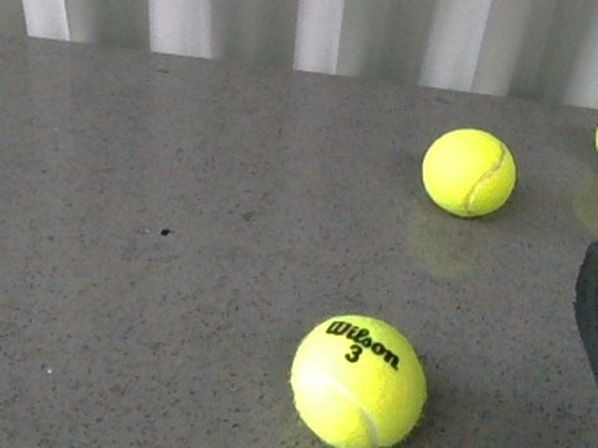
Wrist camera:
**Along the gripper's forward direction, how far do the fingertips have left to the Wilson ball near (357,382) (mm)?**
163

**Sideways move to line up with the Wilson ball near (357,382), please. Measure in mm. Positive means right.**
63

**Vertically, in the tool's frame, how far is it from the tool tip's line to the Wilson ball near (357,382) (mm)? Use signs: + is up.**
-218

